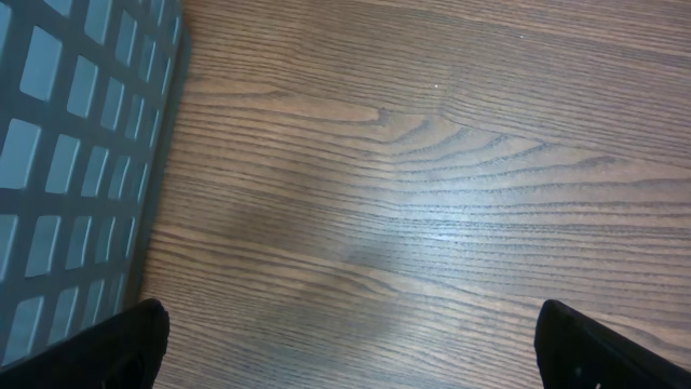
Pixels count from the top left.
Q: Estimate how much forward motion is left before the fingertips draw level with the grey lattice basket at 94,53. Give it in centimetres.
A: ~10.4 cm
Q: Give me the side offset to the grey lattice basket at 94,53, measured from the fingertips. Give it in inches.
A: Left by 4.7 in
